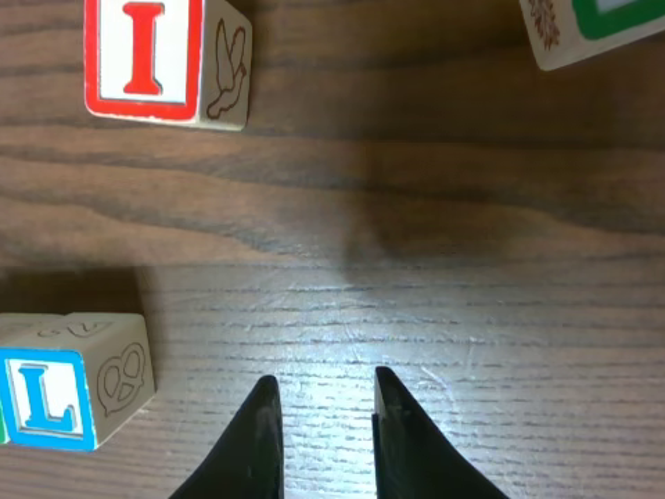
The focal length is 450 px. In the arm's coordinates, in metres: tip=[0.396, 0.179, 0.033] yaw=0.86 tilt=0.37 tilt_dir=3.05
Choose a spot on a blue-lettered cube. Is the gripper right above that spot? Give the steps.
Blue-lettered cube: at (74, 366)
Going straight down, the gripper lands at: (344, 345)
Gap right in the image: about -0.069 m
Gap up in the image: about -0.001 m
Image right, in the arm's axes = (cos(yaw), sin(yaw)) = (cos(0.86), sin(0.86)) = (0.652, 0.758)
Image up, in the arm's axes = (-sin(yaw), cos(yaw)) = (-0.758, 0.652)
Move = gap right * image right + gap up * image up = -0.069 * (0.652, 0.758) + (-0.001) * (-0.758, 0.652) = (-0.044, -0.053) m
Target = tip + move = (0.396, 0.179) + (-0.044, -0.053) = (0.352, 0.126) m
Distance to move = sqrt((-0.044)^2 + (-0.053)^2) = 0.069 m
Lined up (within 0.02 m)? 0.069 >= 0.02, so no
